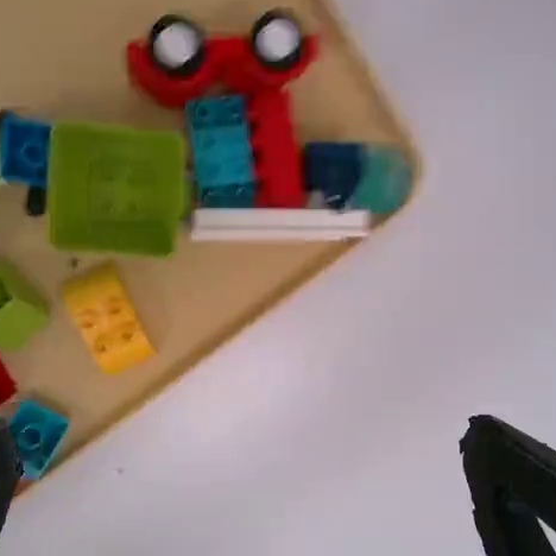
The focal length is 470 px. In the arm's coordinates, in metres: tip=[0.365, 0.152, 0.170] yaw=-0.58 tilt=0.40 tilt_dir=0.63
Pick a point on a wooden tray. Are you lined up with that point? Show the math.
Wooden tray: pixel (206, 296)
Going straight down, the gripper lands at: (193, 303)
Gap right in the image ≈ 0.008 m
Gap up in the image ≈ 0.004 m
Image right, in the arm's axes = (cos(yaw), sin(yaw)) = (cos(-0.58), sin(-0.58)) = (0.836, -0.548)
Image up, in the arm's axes = (-sin(yaw), cos(yaw)) = (0.548, 0.836)
Move = gap right × image right + gap up × image up = 0.008 × (0.836, -0.548) + 0.004 × (0.548, 0.836) = (0.009, -0.001) m
Goal = tip + move = (0.365, 0.152) + (0.009, -0.001) = (0.374, 0.151) m
Distance to move = √(0.009² + (-0.001)²) = 0.009 m
Lined up (within 0.02 m)? 0.009 < 0.02, so yes
